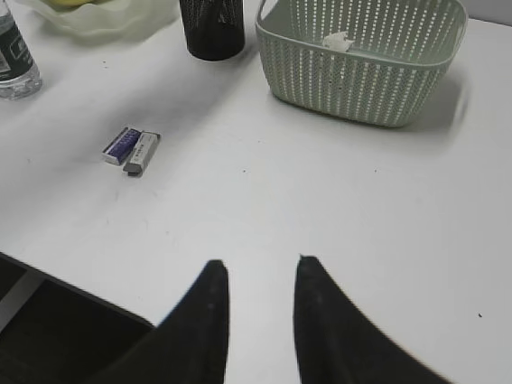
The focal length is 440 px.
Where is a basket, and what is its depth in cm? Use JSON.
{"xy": [359, 76], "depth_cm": 43.0}
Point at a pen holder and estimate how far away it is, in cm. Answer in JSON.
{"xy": [213, 28], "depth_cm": 54.0}
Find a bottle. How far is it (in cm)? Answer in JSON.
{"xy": [4, 49], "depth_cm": 47.8}
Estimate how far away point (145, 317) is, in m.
0.353
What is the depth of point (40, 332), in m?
1.102
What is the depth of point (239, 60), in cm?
56.5
